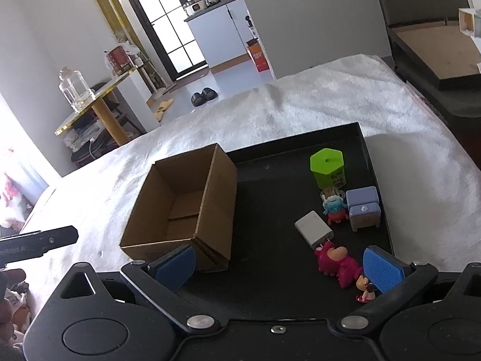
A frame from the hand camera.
### Which image half, right or left, should the arm drop a lid in so it shares a side with the magenta toy?
right

### Is the right half of the image free of the green hexagonal container @ (327,167)?
no

